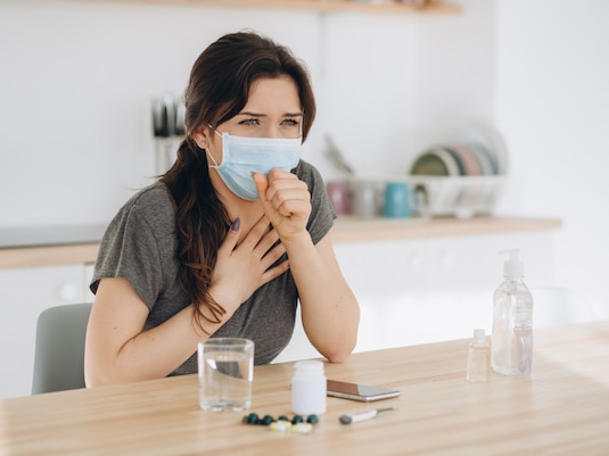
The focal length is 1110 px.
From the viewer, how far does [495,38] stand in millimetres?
4061

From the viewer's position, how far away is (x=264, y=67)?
1.97 m

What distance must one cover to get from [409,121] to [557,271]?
0.82m

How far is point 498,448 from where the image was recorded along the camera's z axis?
1.36 meters

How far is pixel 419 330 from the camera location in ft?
11.9

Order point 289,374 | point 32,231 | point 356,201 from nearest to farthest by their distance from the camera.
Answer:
point 289,374 → point 32,231 → point 356,201

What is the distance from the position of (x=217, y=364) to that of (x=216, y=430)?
11 centimetres

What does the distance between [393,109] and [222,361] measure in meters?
2.94

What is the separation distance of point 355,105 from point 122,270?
8.10ft

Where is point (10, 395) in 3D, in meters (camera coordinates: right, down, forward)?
(-0.75, 0.43, 2.84)

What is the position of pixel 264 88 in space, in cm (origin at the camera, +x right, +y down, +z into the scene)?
(-7, -25, 196)

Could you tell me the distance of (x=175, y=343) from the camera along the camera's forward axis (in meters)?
1.84

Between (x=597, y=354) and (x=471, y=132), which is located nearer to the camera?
(x=597, y=354)

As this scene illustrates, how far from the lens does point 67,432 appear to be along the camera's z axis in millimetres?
1391

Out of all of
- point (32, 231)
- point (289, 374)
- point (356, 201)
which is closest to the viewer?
point (289, 374)

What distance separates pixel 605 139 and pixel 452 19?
0.79 meters

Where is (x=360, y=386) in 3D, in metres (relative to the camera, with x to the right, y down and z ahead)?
(0.08, 0.24, 1.67)

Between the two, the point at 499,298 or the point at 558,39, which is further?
the point at 558,39

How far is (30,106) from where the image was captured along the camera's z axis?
346cm

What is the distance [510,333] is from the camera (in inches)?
72.0

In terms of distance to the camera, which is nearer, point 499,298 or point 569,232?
point 499,298

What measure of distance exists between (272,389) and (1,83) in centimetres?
207

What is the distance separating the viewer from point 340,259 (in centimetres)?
346
